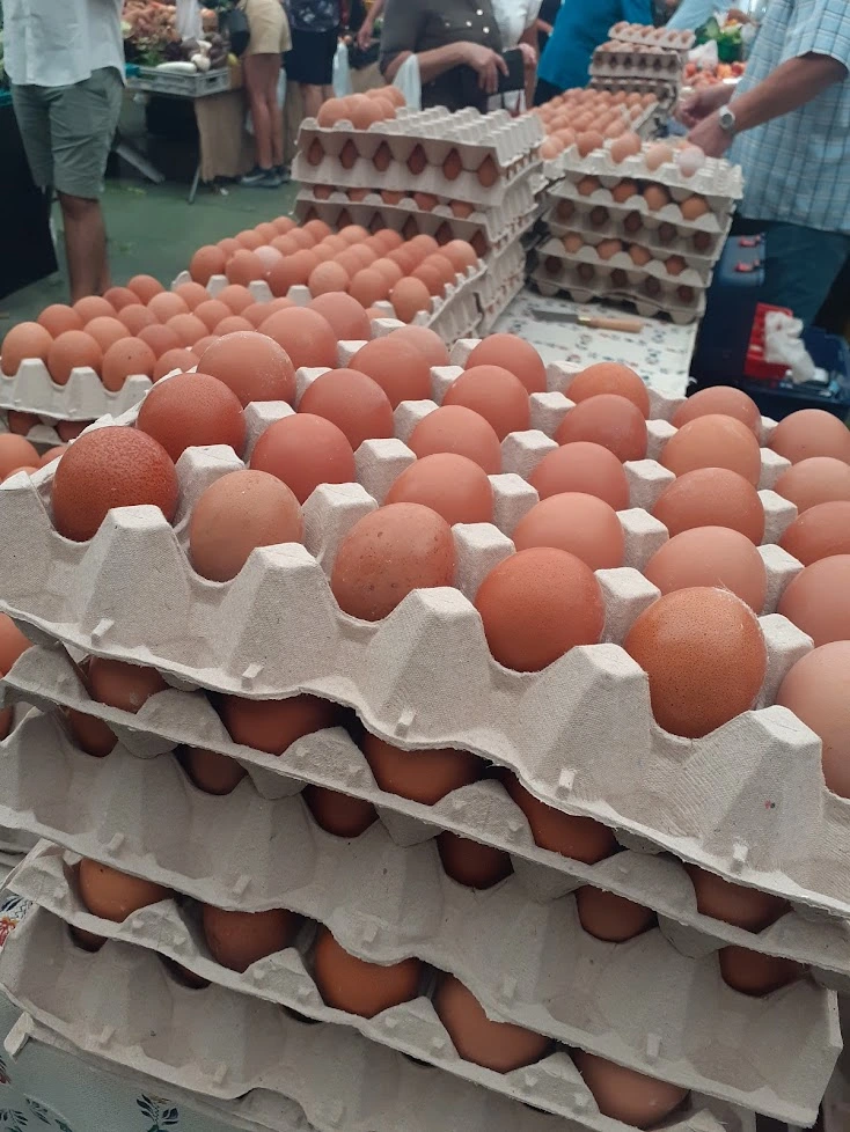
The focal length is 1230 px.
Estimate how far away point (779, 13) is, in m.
1.924
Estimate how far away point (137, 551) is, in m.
0.953
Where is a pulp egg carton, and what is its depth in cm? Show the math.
Pixel: (628, 265)
Edge pixels: (542, 244), (709, 281)
Size in pixels = √((709 - 542)² + (281 - 244)²) = 171 px
Actual size ≈ 28.0 cm
Depth = focal length × actual size / size in pixels = 1230 × 28.0 / 171 = 201.4 cm
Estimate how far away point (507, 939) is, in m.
0.982
